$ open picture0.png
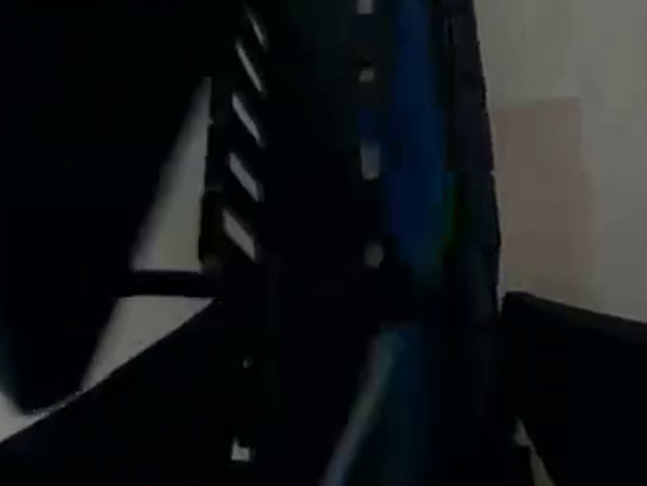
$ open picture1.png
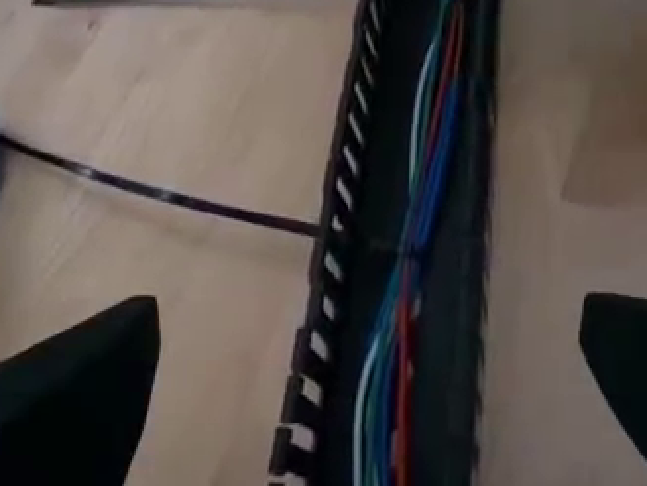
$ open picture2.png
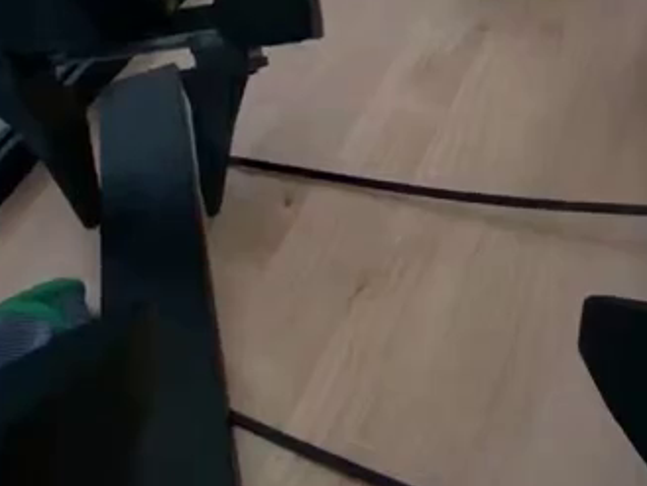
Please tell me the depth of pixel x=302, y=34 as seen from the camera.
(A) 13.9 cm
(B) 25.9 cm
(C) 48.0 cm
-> B
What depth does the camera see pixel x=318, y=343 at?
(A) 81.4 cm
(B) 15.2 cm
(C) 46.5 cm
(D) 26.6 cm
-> D
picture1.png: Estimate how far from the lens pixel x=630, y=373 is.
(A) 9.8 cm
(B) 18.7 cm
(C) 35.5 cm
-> A
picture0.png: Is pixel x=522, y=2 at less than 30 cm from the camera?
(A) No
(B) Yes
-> B
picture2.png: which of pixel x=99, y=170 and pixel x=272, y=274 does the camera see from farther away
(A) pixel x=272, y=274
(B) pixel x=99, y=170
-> B
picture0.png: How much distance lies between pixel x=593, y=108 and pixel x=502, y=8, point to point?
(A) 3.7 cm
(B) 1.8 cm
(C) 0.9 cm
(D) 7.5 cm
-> A
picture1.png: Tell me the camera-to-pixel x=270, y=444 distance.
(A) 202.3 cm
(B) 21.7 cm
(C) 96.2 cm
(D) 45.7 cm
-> B
